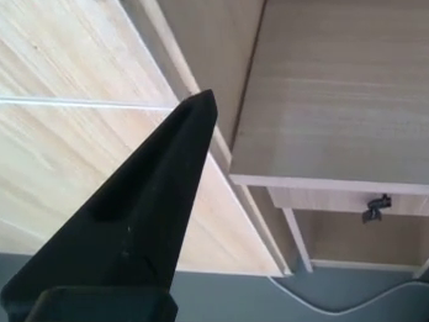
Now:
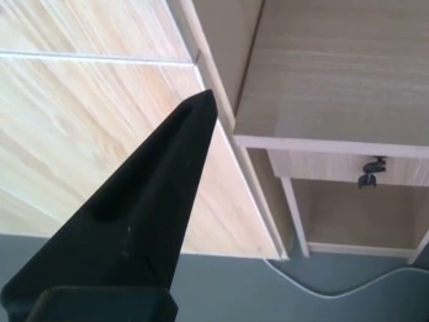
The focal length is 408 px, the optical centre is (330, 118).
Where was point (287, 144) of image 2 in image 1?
[287, 183]
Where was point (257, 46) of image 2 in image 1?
[253, 74]
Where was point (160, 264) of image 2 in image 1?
on the gripper
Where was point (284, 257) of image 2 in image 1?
[287, 273]
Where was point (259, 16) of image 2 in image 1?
[256, 40]
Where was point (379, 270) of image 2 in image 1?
[384, 286]
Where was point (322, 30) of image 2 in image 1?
[322, 55]
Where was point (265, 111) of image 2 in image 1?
[263, 147]
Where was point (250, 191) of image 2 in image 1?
[250, 221]
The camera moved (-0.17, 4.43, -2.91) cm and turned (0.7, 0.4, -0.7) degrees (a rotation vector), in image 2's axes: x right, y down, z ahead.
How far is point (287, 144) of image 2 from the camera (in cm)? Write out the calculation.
In image 1: (287, 183)
Lens distortion: small
Without the rotation = (287, 183) rotated by (-0.7, -0.4, 0.7) degrees = (283, 188)
Disparity in y = 188 - 144 = 44 px
Pixels from centre = 188 - 118 = 70 px
Depth = (focal length × move down - pixels from centre × move ahead) / disparity = (408 × 4.43 - 70 × (-2.91)) / 44 = (1807.44 - (-203.7)) / 44 = 2011.14 / 44 = 45.7 cm
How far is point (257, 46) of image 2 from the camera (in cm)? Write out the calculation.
In image 1: (253, 74)
Lens distortion: small
Without the rotation = (253, 74) rotated by (-0.7, -0.4, 0.7) degrees = (251, 78)
Disparity in y = 78 - 46 = 32 px
Pixels from centre = 78 - 118 = -40 px
Depth = (focal length × move down - pixels from centre × move ahead) / disparity = (408 × 4.43 - (-40) × (-2.91)) / 32 = (1807.44 - 116.4) / 32 = 1691.04 / 32 = 52.8 cm
